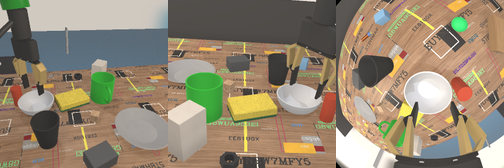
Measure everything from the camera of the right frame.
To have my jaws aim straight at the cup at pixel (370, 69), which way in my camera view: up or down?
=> up
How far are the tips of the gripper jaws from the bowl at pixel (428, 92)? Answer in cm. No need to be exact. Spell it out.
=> seven centimetres
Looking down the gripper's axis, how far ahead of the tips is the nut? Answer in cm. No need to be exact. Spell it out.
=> five centimetres
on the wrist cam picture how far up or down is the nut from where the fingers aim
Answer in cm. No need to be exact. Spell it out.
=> down: twenty-three centimetres
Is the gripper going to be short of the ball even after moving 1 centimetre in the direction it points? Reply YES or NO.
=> YES
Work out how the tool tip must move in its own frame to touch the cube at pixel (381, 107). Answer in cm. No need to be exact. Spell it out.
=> left: nineteen centimetres, down: six centimetres, forward: five centimetres
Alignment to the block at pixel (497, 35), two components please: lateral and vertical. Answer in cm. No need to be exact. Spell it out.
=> right: sixteen centimetres, up: seventeen centimetres
